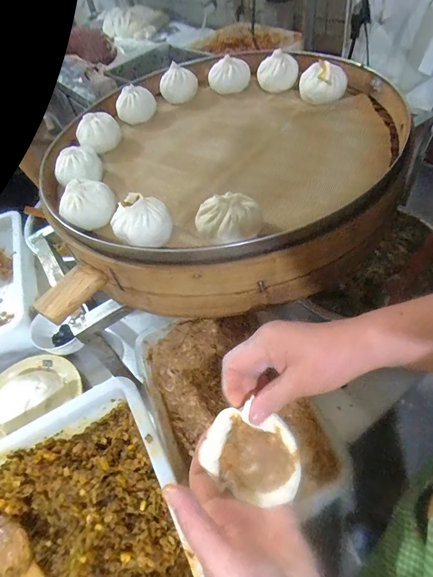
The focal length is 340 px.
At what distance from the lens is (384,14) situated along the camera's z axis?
0.678m

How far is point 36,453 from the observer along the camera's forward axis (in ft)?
1.443

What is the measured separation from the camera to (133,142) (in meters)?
0.546

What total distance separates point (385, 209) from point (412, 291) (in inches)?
9.76

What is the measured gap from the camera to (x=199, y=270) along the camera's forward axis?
334mm

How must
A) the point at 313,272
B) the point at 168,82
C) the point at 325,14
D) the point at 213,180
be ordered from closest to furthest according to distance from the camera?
the point at 313,272, the point at 213,180, the point at 168,82, the point at 325,14

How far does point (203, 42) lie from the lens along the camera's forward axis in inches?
47.12

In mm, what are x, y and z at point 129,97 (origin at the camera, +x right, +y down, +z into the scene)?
(-145, -319, 561)

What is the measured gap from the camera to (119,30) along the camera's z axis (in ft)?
5.709

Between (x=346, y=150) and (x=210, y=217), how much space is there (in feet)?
0.800

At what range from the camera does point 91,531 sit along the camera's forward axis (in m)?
0.369

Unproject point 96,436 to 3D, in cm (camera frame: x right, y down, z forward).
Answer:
(-16.3, 20.2, 45.9)

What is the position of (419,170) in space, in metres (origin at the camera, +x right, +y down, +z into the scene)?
(0.484, -0.281, 0.804)

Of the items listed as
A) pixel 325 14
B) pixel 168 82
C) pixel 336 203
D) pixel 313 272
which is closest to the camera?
pixel 313 272

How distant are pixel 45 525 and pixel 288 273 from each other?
0.436 m

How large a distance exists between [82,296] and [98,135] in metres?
0.284

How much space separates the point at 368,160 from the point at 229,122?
234mm

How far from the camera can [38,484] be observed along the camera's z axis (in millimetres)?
420

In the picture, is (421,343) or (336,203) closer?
(421,343)

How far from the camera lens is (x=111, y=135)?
52.4 cm

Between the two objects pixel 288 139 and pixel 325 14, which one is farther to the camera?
pixel 325 14

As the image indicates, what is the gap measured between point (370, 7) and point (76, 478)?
38.41 inches

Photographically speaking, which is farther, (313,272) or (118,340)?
(118,340)
